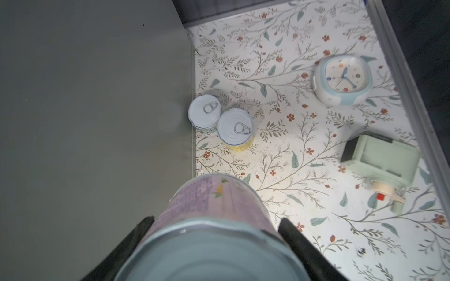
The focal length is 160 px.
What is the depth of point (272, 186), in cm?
32.9
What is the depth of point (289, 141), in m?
0.34
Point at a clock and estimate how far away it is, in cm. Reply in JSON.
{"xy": [343, 74], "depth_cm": 32.7}
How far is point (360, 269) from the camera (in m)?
0.27
